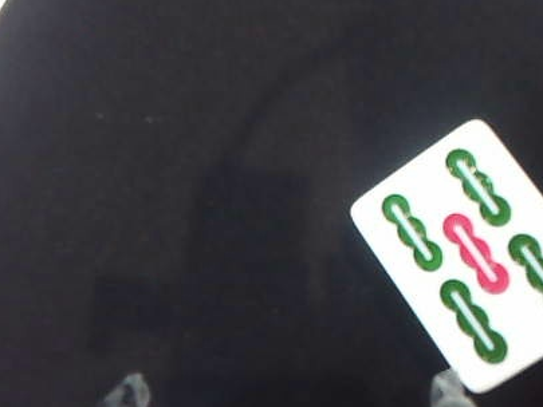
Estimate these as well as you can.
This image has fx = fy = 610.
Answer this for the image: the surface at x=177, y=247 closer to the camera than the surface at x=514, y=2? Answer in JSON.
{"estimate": false}
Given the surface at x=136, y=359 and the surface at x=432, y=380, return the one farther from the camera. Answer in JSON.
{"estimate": "surface at x=136, y=359"}
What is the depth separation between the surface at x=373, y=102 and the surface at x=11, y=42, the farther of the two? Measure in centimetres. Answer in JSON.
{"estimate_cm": 3.6}
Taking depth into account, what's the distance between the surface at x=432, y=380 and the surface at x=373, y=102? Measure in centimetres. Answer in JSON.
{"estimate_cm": 6.4}
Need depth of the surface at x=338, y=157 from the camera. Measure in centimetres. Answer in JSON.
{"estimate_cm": 14.3}
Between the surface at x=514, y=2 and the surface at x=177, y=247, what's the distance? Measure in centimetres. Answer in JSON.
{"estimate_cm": 9.9}
